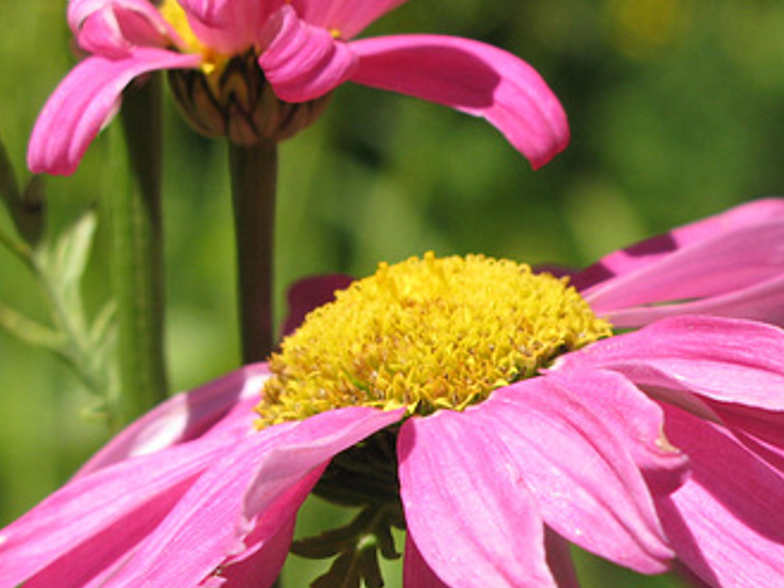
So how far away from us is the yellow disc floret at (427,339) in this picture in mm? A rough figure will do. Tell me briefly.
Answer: Maybe 134 millimeters.
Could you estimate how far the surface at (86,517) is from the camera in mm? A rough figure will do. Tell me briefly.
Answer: Roughly 127 millimeters from the viewpoint.
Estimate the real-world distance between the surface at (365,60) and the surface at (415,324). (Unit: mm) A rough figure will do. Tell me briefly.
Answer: About 16 millimeters apart.
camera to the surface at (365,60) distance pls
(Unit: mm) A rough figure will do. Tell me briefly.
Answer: Close to 139 millimeters.
